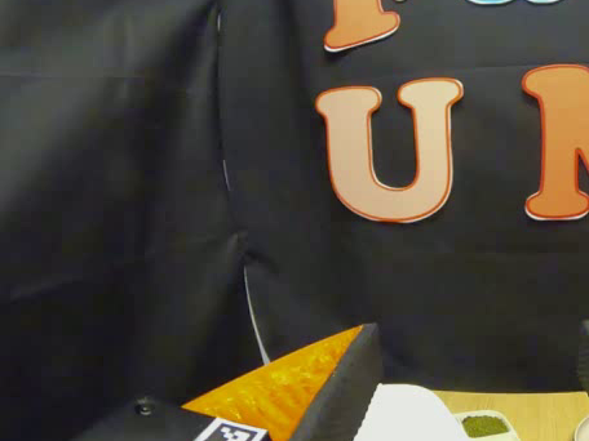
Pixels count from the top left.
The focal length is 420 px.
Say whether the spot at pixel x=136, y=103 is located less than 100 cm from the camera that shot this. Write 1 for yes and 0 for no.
1
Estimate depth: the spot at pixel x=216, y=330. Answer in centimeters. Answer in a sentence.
It's 100.2 cm away.
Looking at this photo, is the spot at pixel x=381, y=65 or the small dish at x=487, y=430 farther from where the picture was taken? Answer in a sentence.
I'd go with the spot at pixel x=381, y=65.
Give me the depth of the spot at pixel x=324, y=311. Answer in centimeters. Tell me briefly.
Roughly 103.2 cm.
